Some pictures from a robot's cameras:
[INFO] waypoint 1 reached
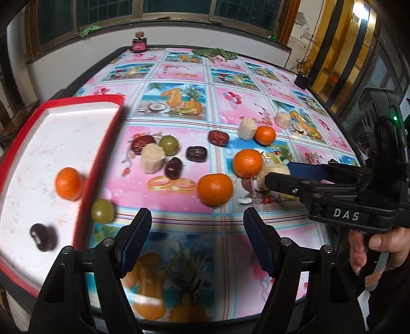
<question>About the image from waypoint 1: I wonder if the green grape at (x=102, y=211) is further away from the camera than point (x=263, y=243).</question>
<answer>Yes</answer>
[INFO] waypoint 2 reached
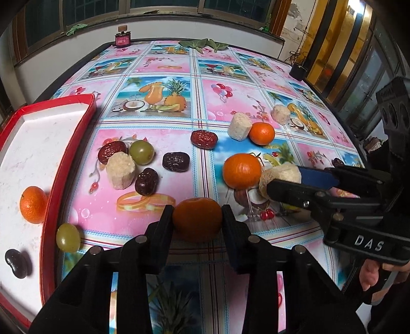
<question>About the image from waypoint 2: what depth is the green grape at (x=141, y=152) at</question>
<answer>It's roughly 144 mm from the lens.</answer>
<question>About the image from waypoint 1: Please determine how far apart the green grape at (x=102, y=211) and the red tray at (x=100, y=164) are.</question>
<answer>Roughly 61 mm in a straight line.</answer>
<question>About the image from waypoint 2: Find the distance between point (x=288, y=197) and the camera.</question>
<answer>I'd estimate 105 mm.</answer>
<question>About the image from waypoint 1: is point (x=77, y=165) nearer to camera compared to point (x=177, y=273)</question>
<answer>No</answer>
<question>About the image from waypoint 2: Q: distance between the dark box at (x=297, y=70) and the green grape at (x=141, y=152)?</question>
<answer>That's roughly 612 mm.</answer>
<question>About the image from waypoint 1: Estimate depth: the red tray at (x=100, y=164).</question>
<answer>Estimated at 161 mm.</answer>
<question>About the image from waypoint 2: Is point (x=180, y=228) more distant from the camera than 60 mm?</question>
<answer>Yes</answer>
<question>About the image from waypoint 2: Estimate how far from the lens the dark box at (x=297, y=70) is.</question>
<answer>415 mm or so.</answer>
